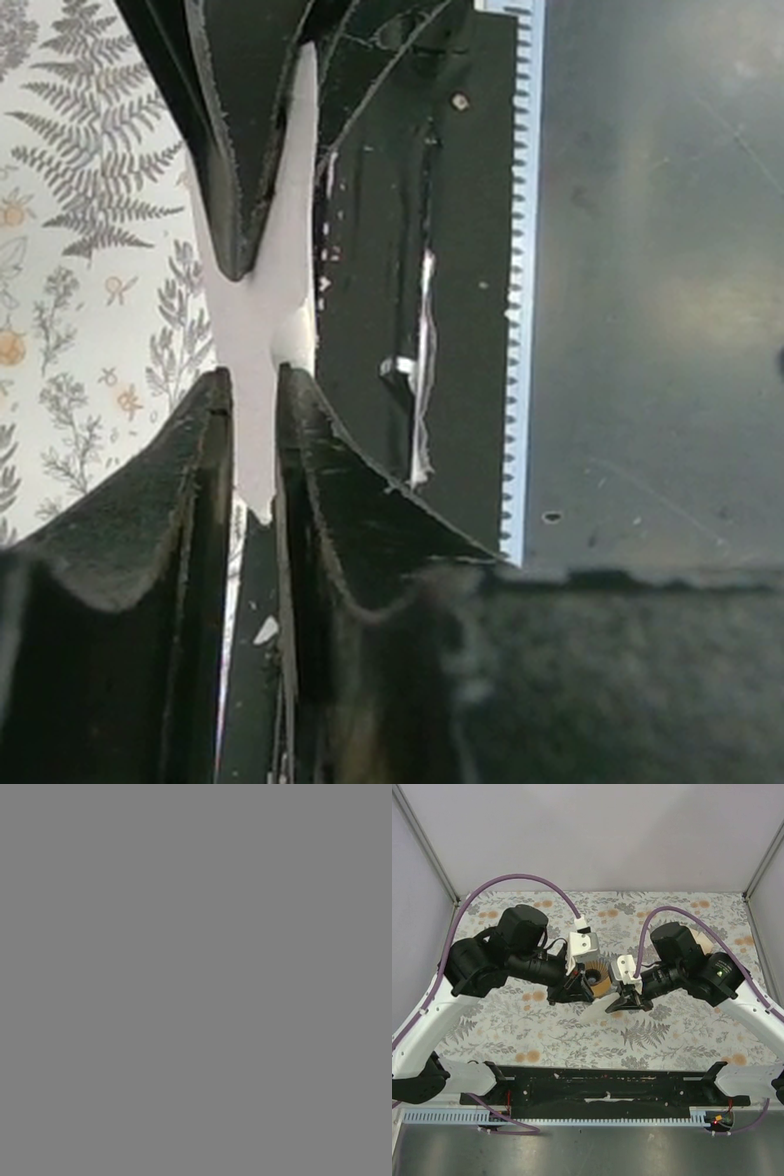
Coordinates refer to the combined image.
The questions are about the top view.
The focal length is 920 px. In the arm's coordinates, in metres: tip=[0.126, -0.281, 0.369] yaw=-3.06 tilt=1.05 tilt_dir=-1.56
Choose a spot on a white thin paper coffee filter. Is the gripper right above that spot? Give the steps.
White thin paper coffee filter: at (254, 327)
Spot straight below the gripper: (181, 430)
Error right in the image ≈ 0.005 m
Error up in the image ≈ 0.017 m
Image right, in the arm's axes = (cos(yaw), sin(yaw)) = (cos(-3.06), sin(-3.06)) = (-0.997, -0.082)
Image up, in the arm's axes = (-sin(yaw), cos(yaw)) = (0.082, -0.997)
Move = error right · image right + error up · image up = 0.005 · (-0.997, -0.082) + 0.017 · (0.082, -0.997) = (-0.004, -0.017) m
Target = tip + move = (0.126, -0.281) + (-0.004, -0.017) = (0.122, -0.298) m
Length of the move = √((-0.004)² + (-0.017)²) = 0.017 m
Lined up (within 0.02 m)? 0.017 < 0.02, so yes
